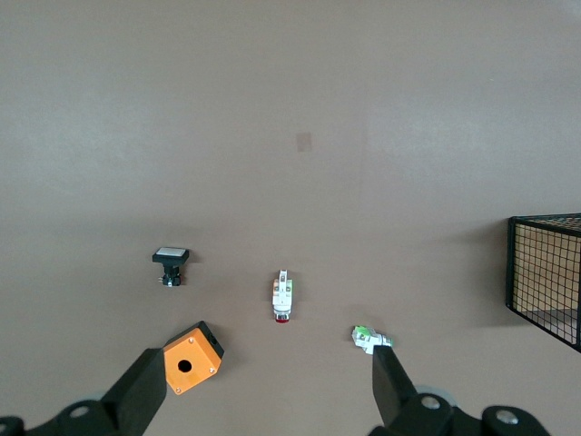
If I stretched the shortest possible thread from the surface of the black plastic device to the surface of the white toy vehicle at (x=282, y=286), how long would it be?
144 millimetres
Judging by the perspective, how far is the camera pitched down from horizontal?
82°
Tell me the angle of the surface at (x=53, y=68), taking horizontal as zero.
0°
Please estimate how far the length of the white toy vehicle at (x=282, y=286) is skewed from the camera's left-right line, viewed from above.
90°
